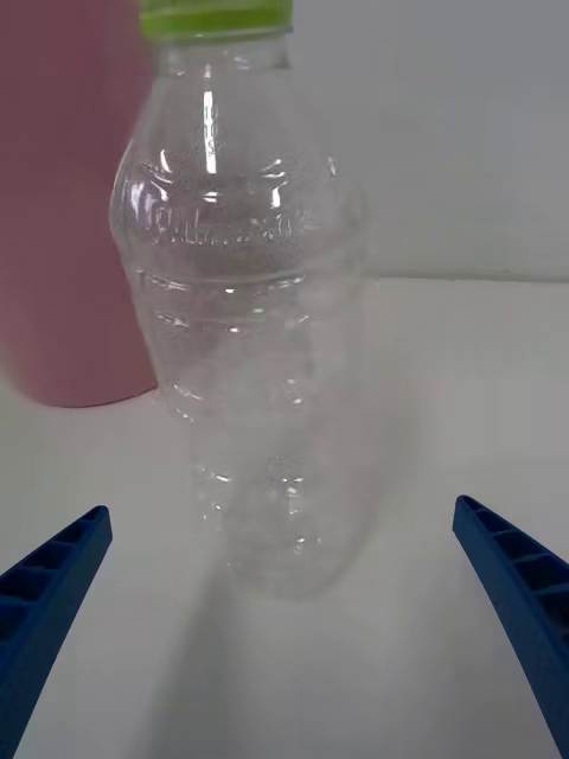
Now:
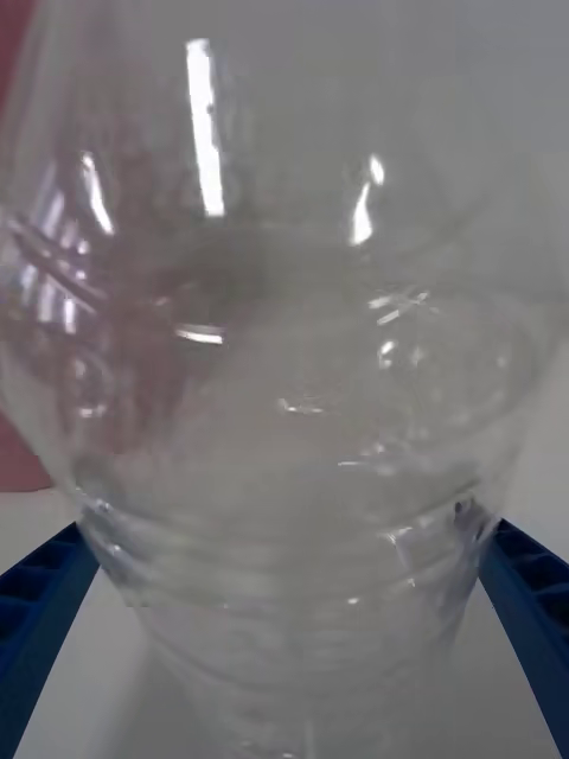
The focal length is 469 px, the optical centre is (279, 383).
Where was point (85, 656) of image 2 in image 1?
[122, 515]
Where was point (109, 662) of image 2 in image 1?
[139, 519]
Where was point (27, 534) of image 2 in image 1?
[80, 438]
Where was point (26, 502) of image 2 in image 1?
[79, 417]
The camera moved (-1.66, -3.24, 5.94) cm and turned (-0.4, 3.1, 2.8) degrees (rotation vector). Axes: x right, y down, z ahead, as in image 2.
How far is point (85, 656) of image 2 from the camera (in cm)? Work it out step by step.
Same point in image 1: (122, 515)
Lens distortion: small
Corrected for the turn = (122, 515) rotated by (0.4, -3.1, -2.8) degrees = (100, 522)
Parallax in y = 522 - 656 = -134 px
Pixels from centre = 522 - 383 = 139 px
Depth = (focal length * move down - pixels from centre * move ahead) / parallax = (469 * (-3.24) - 139 * 5.94) / (-134) = (-1519.56 - 825.66) / (-134) = -2345.22 / (-134) = 17.5 cm
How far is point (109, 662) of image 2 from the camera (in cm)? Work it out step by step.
Same point in image 1: (139, 519)
Lens distortion: small
Corrected for the turn = (139, 519) rotated by (0.4, -3.1, -2.8) degrees = (118, 525)
Parallax in y = 525 - 662 = -137 px
Pixels from centre = 525 - 383 = 142 px
Depth = (focal length * move down - pixels from centre * move ahead) / parallax = (469 * (-3.24) - 142 * 5.94) / (-137) = (-1519.56 - 843.48) / (-137) = -2363.04 / (-137) = 17.2 cm
